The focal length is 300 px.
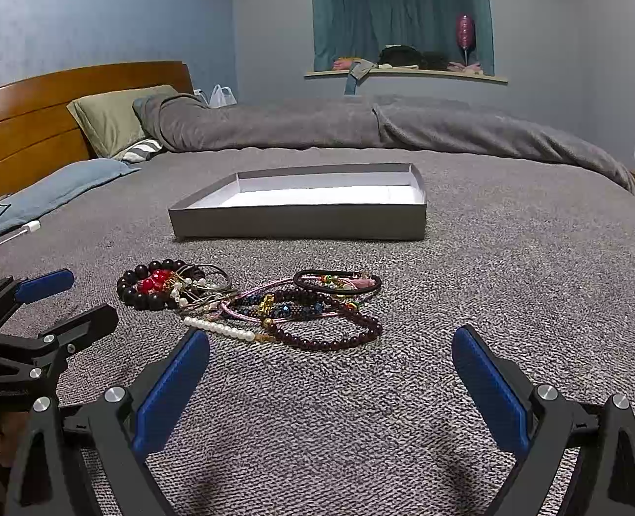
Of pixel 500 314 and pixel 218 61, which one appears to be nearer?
pixel 500 314

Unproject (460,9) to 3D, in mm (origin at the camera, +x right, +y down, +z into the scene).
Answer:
(1295, -2273, 1826)

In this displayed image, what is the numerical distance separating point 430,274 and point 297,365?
12.3 centimetres

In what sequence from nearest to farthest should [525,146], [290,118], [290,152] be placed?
[525,146] < [290,152] < [290,118]

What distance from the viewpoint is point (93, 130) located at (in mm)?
1003

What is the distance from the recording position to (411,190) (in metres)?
0.414

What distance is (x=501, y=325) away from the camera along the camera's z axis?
16.0 centimetres

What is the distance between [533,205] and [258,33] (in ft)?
8.682

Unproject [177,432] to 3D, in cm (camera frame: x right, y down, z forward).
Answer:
(-7.5, 9.3, 12.9)

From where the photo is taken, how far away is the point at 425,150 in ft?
2.372

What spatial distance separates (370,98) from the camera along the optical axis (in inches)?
48.75

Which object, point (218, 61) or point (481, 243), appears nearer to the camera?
point (481, 243)

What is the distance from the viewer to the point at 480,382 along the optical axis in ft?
0.271

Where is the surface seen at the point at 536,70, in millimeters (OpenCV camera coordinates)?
(1653, -1406, 1495)

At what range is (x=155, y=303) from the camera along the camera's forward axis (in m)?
0.208

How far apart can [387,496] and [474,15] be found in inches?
115.35

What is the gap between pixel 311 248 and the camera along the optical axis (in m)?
0.281

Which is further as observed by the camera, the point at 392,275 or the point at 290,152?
the point at 290,152

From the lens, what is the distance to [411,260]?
0.244 meters

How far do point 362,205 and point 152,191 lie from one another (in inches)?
20.74

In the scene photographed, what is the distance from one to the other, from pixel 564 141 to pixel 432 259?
701 millimetres

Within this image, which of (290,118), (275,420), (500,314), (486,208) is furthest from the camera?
(290,118)

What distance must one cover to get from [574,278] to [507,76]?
2.335 meters
